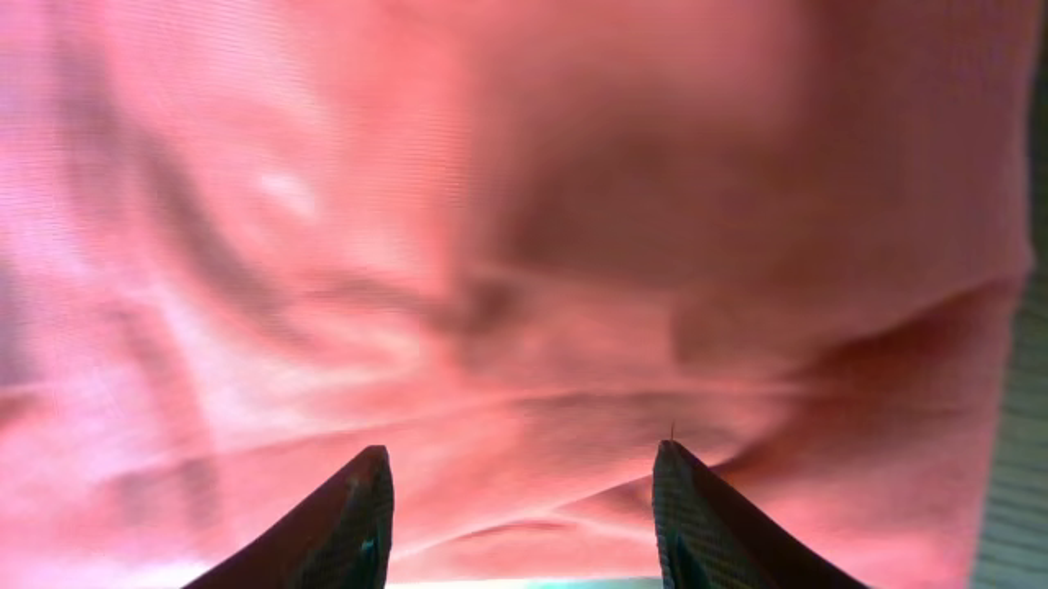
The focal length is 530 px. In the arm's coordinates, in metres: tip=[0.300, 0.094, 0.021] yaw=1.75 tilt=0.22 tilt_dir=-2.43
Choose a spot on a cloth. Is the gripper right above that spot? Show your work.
Cloth: pixel (485, 234)
Spot straight below the gripper: (534, 408)
Error right in the picture: about -0.011 m
Error up in the picture: about 0.041 m
Picture right, in the arm's axes = (cos(yaw), sin(yaw)) = (cos(1.75), sin(1.75)) = (-0.178, 0.984)
Picture up, in the arm's axes = (-sin(yaw), cos(yaw)) = (-0.984, -0.178)
Move = error right * picture right + error up * picture up = -0.011 * (-0.178, 0.984) + 0.041 * (-0.984, -0.178) = (-0.038, -0.018) m
Target = tip + move = (0.300, 0.094) + (-0.038, -0.018) = (0.262, 0.076) m
Distance to move = sqrt((-0.038)^2 + (-0.018)^2) = 0.042 m
Lined up (within 0.02 m)? 0.042 >= 0.02, so no
